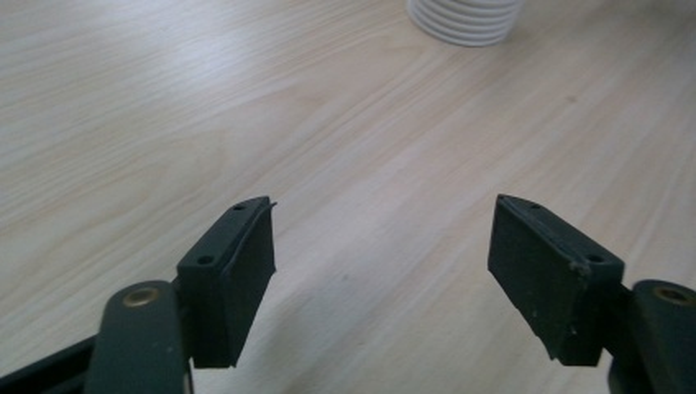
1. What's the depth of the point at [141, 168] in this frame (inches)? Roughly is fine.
approx. 6 inches
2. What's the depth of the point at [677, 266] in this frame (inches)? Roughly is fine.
approx. 6 inches
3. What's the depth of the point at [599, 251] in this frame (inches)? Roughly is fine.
approx. 3 inches
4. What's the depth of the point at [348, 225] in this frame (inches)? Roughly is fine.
approx. 6 inches
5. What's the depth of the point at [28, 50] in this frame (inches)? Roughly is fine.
approx. 8 inches
